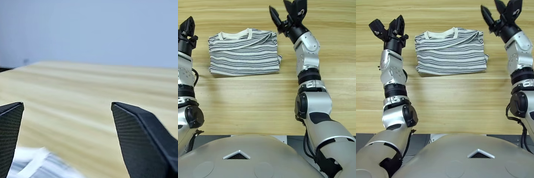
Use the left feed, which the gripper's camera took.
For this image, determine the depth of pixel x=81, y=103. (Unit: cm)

41.7 centimetres

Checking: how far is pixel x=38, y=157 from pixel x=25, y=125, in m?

0.120 metres

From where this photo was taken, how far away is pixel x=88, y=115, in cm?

35.8 centimetres

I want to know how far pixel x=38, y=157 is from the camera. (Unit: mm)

219 millimetres

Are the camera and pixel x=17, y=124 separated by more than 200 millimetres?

no

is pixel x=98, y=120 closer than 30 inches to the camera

yes

